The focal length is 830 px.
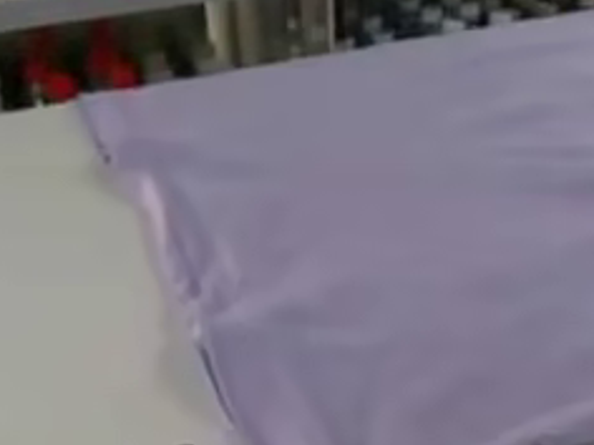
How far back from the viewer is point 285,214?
0.396m

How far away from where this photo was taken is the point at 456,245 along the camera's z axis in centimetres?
37.0

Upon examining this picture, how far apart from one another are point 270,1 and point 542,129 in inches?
25.20

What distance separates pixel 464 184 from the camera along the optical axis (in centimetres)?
41.4

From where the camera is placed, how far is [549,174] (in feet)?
1.382

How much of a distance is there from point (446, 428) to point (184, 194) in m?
0.193

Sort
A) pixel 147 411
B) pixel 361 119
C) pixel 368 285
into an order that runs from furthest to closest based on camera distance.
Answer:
pixel 361 119 > pixel 368 285 > pixel 147 411

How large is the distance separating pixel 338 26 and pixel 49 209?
68.8 cm

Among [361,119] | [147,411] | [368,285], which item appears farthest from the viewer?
[361,119]

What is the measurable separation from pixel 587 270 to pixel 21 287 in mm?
240

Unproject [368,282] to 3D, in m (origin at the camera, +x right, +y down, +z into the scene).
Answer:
(0.030, 0.026, 0.348)

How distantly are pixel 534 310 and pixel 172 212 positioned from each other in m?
0.175

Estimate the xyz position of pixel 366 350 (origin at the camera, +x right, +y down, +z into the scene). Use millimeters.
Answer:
(26, 48, 310)

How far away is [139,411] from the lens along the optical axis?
28.8 centimetres

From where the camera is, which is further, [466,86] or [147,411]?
[466,86]

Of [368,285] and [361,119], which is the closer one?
[368,285]

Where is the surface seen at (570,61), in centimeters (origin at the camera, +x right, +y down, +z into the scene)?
(18.0, -10.5, 54.7)

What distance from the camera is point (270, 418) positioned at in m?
0.282

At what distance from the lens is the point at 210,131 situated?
47.4 centimetres

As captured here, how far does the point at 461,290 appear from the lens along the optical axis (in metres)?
0.341

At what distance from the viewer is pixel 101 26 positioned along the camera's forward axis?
1188mm

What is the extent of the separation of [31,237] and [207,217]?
0.081m
